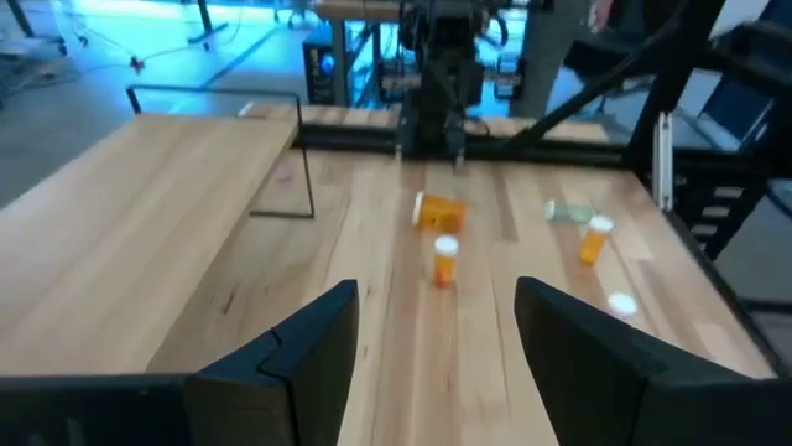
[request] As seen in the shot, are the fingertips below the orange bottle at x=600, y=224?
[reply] yes
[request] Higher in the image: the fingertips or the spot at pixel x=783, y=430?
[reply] the fingertips
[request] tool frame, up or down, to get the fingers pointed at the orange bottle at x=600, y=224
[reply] down
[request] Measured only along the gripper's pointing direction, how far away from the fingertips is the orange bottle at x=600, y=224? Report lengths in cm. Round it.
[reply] 36 centimeters
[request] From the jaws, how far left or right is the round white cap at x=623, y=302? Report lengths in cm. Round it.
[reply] right: 21 centimeters
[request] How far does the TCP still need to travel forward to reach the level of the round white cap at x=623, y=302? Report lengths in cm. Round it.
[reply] 24 centimeters
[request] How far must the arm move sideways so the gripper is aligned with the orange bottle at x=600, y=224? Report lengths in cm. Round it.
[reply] right: 23 centimeters
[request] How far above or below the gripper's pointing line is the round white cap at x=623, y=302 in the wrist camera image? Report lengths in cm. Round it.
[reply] down: 15 centimeters
